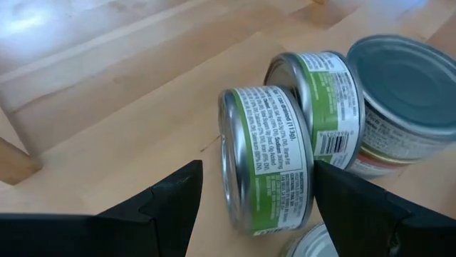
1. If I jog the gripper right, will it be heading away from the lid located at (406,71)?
No
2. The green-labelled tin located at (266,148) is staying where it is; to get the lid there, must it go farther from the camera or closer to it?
Closer
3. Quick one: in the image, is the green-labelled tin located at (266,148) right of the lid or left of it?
Left
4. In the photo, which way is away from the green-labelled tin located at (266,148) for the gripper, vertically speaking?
Down
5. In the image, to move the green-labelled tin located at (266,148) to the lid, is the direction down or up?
Up
